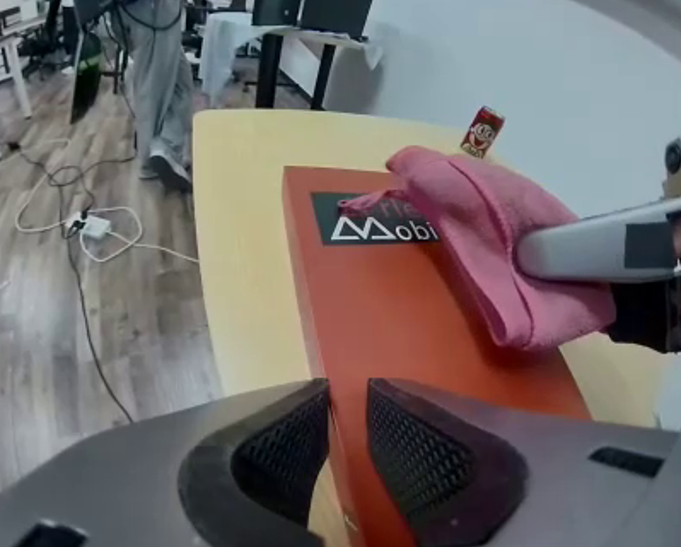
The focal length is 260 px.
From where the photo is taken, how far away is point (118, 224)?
37.90 inches

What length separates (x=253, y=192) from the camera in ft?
0.74

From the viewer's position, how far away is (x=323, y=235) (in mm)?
165

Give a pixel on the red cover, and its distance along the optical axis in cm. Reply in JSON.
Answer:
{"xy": [396, 315], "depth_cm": 14.4}

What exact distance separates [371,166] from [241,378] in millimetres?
270

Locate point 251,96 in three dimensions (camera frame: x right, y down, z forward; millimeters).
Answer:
(-837, -1630, 2013)

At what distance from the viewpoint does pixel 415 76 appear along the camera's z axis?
116.7 centimetres

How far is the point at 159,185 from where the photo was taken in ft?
3.79

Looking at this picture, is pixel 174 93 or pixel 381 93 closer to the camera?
pixel 174 93

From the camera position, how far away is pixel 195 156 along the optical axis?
0.24 metres

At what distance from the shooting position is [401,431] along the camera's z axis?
0.09 m

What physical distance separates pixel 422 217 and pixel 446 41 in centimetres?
141.1

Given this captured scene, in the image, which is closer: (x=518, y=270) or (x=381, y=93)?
(x=518, y=270)

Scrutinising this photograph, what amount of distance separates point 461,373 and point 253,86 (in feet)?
9.83

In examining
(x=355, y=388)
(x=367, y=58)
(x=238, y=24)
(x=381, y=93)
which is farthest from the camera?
(x=381, y=93)

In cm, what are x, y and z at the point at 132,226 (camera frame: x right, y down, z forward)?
(-95.2, -19.9, 98.2)

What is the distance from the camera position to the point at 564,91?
636mm

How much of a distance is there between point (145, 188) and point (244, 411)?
1507 mm
